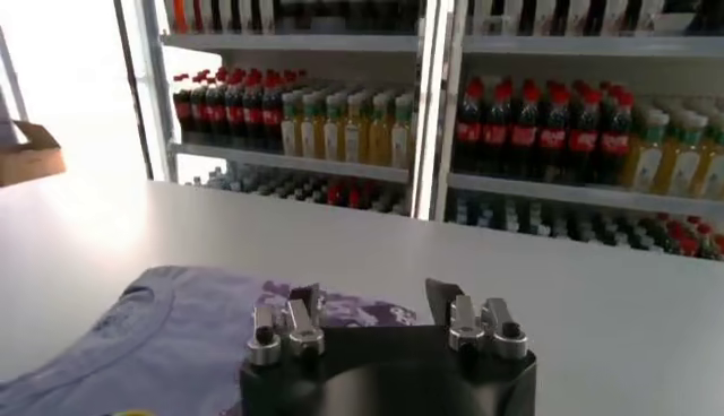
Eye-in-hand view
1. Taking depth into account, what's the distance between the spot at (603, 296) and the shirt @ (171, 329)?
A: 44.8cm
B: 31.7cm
A: 44.8cm
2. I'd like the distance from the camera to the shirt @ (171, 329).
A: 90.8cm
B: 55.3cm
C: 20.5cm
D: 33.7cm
D: 33.7cm
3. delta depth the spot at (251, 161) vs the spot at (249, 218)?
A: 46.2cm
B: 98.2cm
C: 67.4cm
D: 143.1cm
C: 67.4cm
